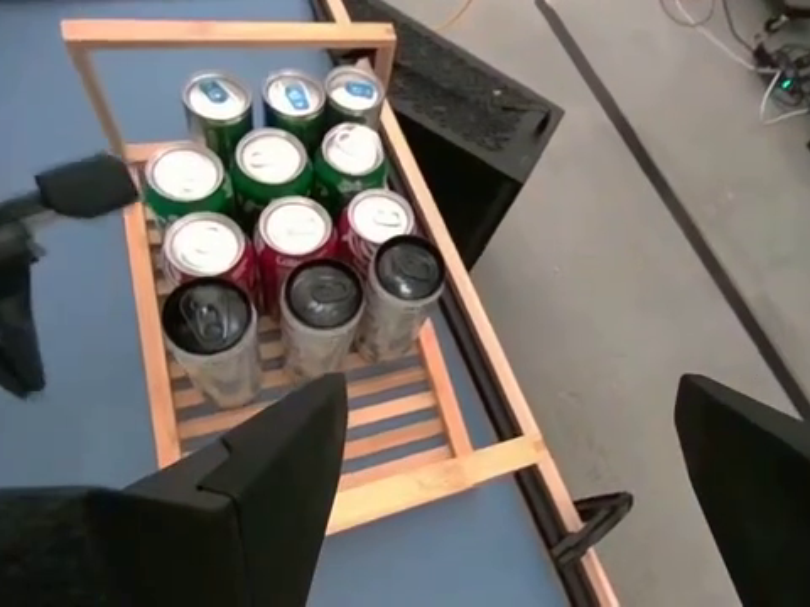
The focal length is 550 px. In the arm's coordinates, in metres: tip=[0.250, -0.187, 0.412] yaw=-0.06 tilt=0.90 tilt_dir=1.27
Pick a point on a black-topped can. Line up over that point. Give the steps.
Black-topped can: at (321, 302)
Going straight down, the gripper lands at: (332, 555)
Offset right in the picture ≈ -0.039 m
Offset up in the picture ≈ 0.146 m
Picture right, in the arm's axes = (cos(yaw), sin(yaw)) = (cos(-0.06), sin(-0.06)) = (0.998, -0.060)
Picture up, in the arm's axes = (-sin(yaw), cos(yaw)) = (0.060, 0.998)
Move = offset right * picture right + offset up * picture up = -0.039 * (0.998, -0.060) + 0.146 * (0.060, 0.998) = (-0.030, 0.148) m
Target = tip + move = (0.250, -0.187) + (-0.030, 0.148) = (0.220, -0.039) m
Length of the move = sqrt((-0.030)^2 + 0.148^2) = 0.151 m
Lined up before the move (within 0.02 m)? 0.151 >= 0.02, so no
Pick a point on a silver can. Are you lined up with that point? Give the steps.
Silver can: at (351, 83)
Going straight down, the gripper lands at: (332, 555)
Offset right in the picture ≈ -0.042 m (as if seen from straight overhead; perspective puts the point's pixel right of the landing spot)
Offset up in the picture ≈ 0.370 m
Picture right, in the arm's axes = (cos(yaw), sin(yaw)) = (cos(-0.06), sin(-0.06)) = (0.998, -0.060)
Picture up, in the arm's axes = (-sin(yaw), cos(yaw)) = (0.060, 0.998)
Move = offset right * picture right + offset up * picture up = -0.042 * (0.998, -0.060) + 0.370 * (0.060, 0.998) = (-0.020, 0.372) m
Target = tip + move = (0.250, -0.187) + (-0.020, 0.372) = (0.230, 0.185) m
Length of the move = sqrt((-0.020)^2 + 0.372^2) = 0.373 m
Lined up (within 0.02 m)? 0.373 >= 0.02, so no
